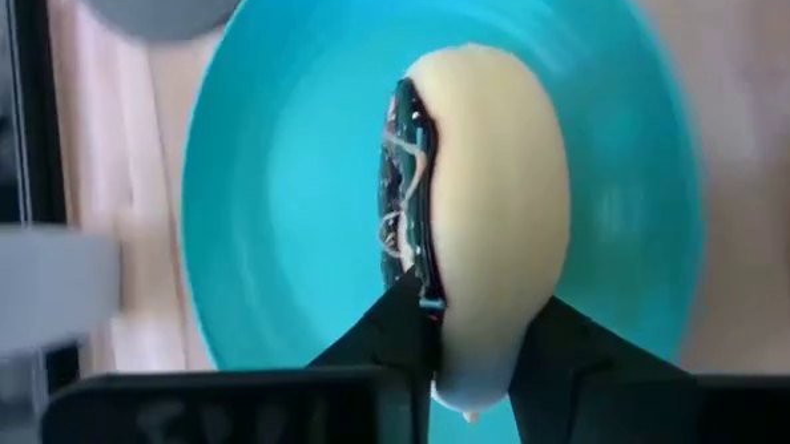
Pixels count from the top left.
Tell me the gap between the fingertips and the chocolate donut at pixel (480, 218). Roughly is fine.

approximately 40 millimetres

